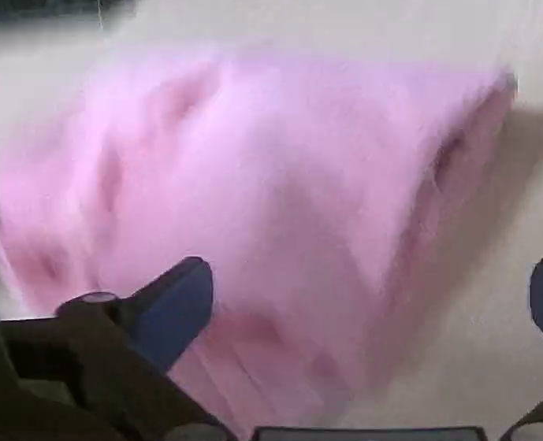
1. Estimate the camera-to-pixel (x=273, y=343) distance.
23.8 centimeters.
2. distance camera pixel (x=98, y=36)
55.1 centimeters.
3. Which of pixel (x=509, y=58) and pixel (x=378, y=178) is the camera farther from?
Pixel (x=509, y=58).
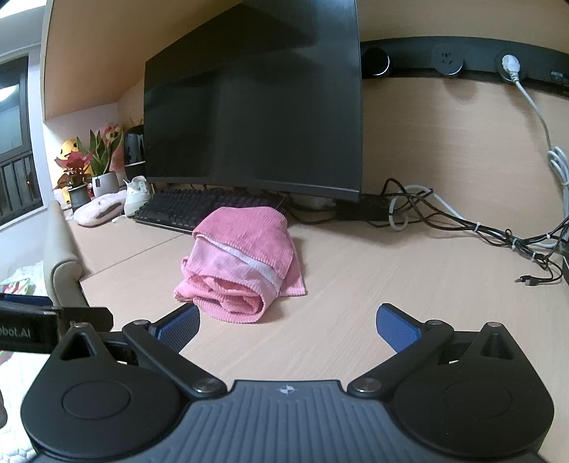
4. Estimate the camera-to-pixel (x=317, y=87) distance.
37.3 centimeters.
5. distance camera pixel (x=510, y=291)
27.1 centimeters.
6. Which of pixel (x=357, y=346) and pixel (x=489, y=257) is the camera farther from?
Pixel (x=489, y=257).
